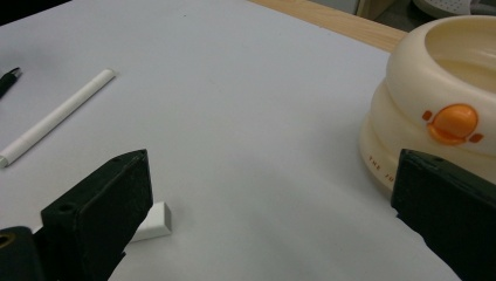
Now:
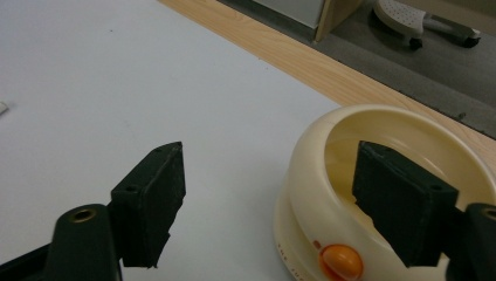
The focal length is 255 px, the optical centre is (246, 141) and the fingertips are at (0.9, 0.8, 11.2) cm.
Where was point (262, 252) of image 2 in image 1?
[349, 171]
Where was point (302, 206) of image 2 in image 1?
[405, 95]
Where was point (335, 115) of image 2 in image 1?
[418, 30]
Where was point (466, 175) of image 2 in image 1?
out of view
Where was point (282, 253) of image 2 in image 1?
[374, 164]
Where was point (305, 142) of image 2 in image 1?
[400, 52]
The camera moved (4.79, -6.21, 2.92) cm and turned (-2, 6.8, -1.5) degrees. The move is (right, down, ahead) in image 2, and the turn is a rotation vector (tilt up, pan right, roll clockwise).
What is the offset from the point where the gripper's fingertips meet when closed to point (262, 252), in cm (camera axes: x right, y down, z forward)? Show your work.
In image 1: (349, 171)
Lens distortion: small
With the camera's turn undone = (349, 171) rotated by (2, -6.8, 1.5) degrees = (314, 163)
Disparity in y = 163 - 252 = -89 px
Pixels from centre = 163 - 141 = 22 px
Depth = (focal length * move down - pixels from centre * move ahead) / disparity = (255 * (-6.21) - 22 * 2.92) / (-89) = (-1583.55 - 64.24) / (-89) = -1647.79 / (-89) = 18.5 cm
Right of the camera = (x - centre x) * depth / focal length = (262 - 246) * 18.5 / 255 = 1.2 cm
Down from the camera = (y - centre y) * depth / focal length = (252 - 141) * 18.5 / 255 = 8.1 cm
Offset = (right, down, depth) - fingertips = (1.2, 8.1, 18.5) - (0.9, 0.8, 11.2) = (0.3, 7.3, 7.3) cm
Would closing now pinch that exact spot? no
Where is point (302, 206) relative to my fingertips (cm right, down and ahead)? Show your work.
In image 1: (405, 95)
Lens distortion: small
With the camera's turn undone = (405, 95) rotated by (2, -6.8, 1.5) degrees = (368, 93)
Disparity in y = 93 - 206 = -113 px
Pixels from centre = 93 - 141 = -48 px
Depth = (focal length * move down - pixels from centre * move ahead) / disparity = (255 * (-6.21) - (-48) * 2.92) / (-113) = (-1583.55 - (-140.16)) / (-113) = -1443.39 / (-113) = 12.8 cm
Right of the camera = (x - centre x) * depth / focal length = (302 - 246) * 12.8 / 255 = 2.8 cm
Down from the camera = (y - centre y) * depth / focal length = (206 - 141) * 12.8 / 255 = 3.3 cm
Offset = (right, down, depth) - fingertips = (2.8, 3.3, 12.8) - (0.9, 0.8, 11.2) = (1.9, 2.5, 1.6) cm
Would closing now pinch that exact spot? no
